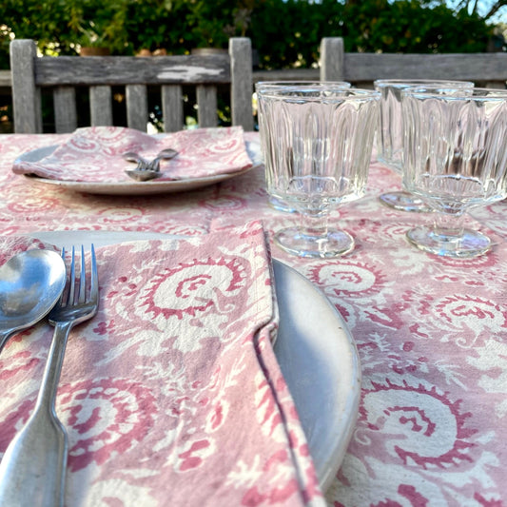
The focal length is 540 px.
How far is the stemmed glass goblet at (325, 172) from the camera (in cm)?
53.9
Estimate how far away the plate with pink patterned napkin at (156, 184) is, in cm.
65.6
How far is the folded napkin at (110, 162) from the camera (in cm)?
84.2
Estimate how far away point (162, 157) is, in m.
0.842
